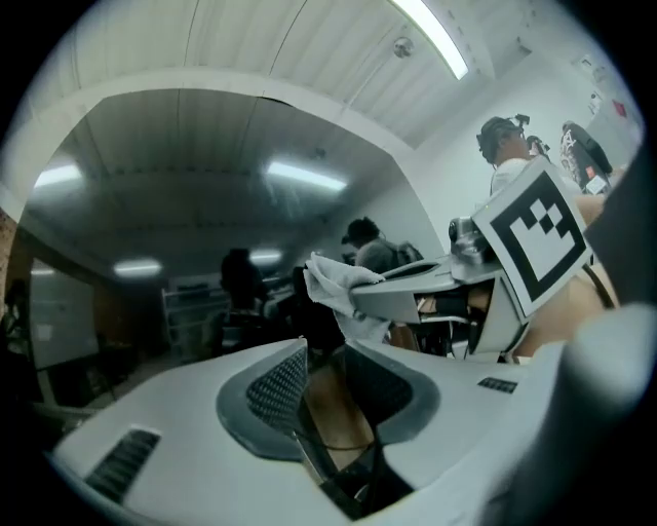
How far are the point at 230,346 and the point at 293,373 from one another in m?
0.151

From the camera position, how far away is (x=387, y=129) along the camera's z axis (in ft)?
6.431

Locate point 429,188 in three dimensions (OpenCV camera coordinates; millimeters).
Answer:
(1774, -1251, 2288)

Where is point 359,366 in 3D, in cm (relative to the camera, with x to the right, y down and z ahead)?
(2.1, 7.0, 8.9)

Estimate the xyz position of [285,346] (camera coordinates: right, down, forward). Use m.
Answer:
(-0.028, 0.057, 0.091)

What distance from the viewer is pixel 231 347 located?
174mm

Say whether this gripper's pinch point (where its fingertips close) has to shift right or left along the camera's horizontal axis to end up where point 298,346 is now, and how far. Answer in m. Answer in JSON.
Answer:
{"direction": "left", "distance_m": 0.028}

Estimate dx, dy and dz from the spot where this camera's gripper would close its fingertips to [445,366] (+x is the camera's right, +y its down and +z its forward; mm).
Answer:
(47, -3, -56)

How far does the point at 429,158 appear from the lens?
7.154ft

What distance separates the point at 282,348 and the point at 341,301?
3.79 inches

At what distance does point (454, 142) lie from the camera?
176.6 cm

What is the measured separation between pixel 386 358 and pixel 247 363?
74mm

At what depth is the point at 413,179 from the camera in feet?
8.183

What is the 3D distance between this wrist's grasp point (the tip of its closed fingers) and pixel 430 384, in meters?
0.072

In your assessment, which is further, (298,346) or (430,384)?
(298,346)

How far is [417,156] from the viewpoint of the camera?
2346 millimetres

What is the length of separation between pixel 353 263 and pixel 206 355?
31.0 centimetres

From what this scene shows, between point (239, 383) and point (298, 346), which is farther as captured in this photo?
point (298, 346)

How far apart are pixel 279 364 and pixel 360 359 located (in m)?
0.050

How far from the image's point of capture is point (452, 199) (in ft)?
6.636

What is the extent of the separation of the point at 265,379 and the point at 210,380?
0.026 m

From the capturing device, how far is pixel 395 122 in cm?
185.0

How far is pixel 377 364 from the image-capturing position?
2.89 inches
